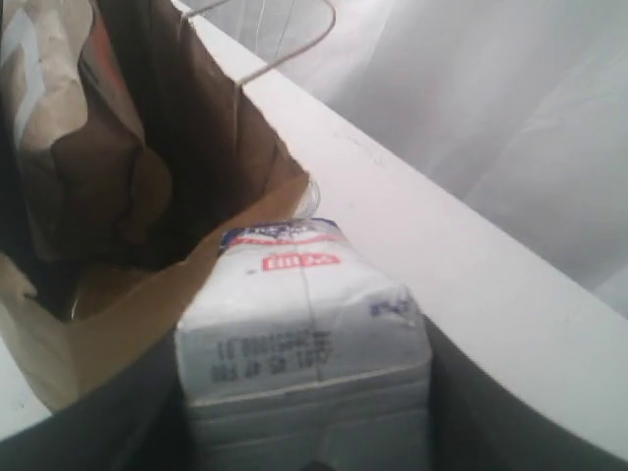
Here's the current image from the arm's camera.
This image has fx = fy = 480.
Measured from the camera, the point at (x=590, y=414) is 539 millimetres away.
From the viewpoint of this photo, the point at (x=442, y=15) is 588 millimetres away.
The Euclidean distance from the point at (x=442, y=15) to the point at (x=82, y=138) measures 493 millimetres.
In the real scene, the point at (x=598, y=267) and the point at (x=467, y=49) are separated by 352 millimetres, point to point.
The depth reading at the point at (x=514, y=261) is 649 millimetres.
